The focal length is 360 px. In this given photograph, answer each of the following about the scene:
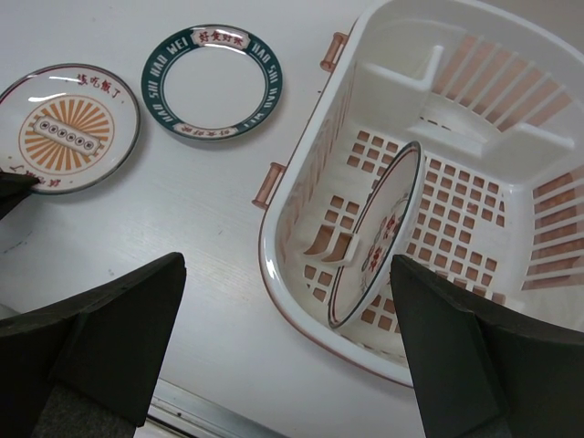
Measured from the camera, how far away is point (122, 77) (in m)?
0.524

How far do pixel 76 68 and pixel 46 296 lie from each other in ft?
1.042

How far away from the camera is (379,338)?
1.401 ft

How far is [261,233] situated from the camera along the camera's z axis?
303 millimetres

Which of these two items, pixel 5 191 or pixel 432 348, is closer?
pixel 432 348

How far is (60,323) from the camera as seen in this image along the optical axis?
7.6cm

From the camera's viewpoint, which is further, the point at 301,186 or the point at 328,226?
the point at 328,226

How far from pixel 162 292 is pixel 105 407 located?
1.63 inches

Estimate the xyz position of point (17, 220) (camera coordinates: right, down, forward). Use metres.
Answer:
(-0.361, 0.005, 0.452)

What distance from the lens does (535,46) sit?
1.311 ft

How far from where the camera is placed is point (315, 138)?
0.333 metres

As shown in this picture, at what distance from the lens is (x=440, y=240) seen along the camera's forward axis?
0.469m

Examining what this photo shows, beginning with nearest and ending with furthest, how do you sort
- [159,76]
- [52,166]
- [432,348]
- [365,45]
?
[432,348] → [365,45] → [52,166] → [159,76]

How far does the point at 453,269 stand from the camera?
1.510 ft

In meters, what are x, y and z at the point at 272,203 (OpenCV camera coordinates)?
(-0.024, -0.012, 0.311)

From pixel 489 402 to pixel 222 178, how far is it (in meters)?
0.451

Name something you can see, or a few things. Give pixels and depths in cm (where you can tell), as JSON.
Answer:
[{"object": "patterned white plate", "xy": [374, 237]}, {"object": "blue-rimmed plate", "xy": [212, 87], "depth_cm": 52.4}, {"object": "table", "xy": [182, 228], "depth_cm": 46.3}, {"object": "dish rack", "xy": [301, 173], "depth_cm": 33.1}]

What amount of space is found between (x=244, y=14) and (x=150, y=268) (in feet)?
1.877
